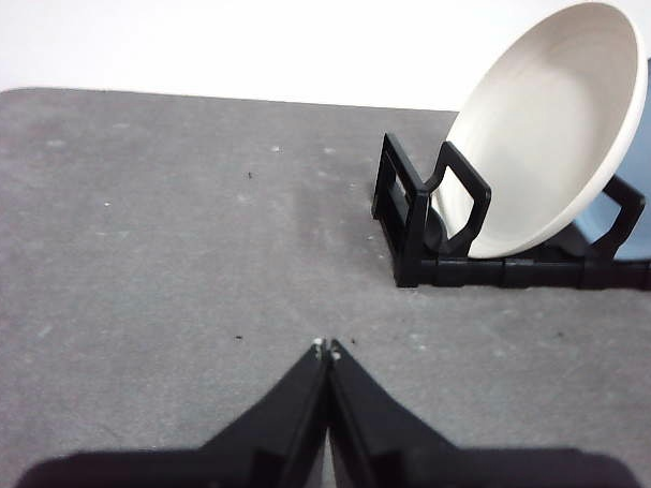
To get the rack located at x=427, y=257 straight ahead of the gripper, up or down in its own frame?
down
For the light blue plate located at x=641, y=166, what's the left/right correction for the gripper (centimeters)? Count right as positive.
26.6
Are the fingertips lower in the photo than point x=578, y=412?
no
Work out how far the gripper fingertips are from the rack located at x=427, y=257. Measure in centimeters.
24.4
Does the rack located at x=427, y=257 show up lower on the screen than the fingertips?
no
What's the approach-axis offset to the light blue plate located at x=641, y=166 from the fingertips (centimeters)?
29.9
